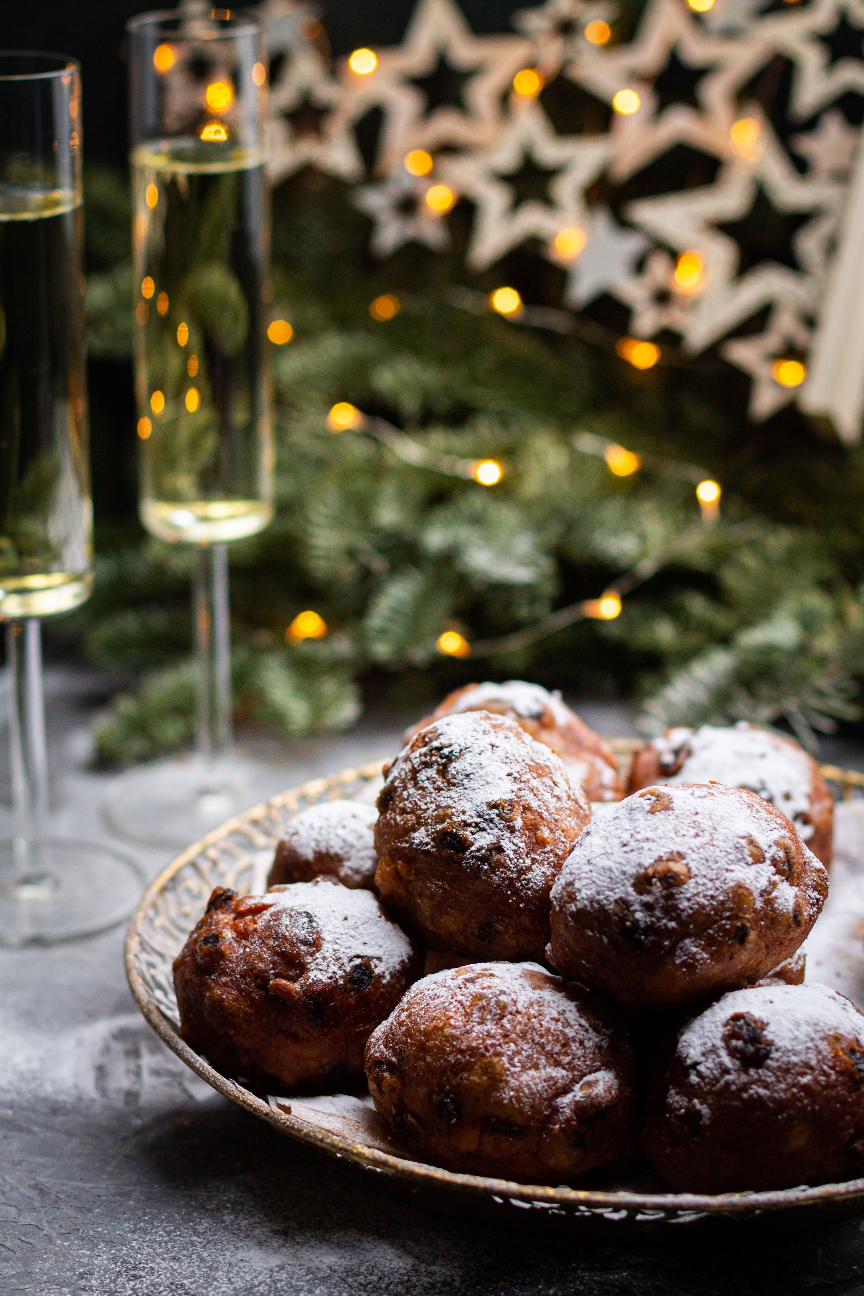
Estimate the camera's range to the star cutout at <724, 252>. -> 790 millimetres
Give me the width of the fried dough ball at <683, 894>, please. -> 58 millimetres
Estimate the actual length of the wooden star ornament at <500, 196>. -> 69 millimetres
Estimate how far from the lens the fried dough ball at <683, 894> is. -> 442 millimetres
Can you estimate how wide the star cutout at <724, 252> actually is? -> 79 millimetres
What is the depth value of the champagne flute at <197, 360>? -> 602 millimetres
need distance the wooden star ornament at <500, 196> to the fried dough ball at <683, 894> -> 429 millimetres
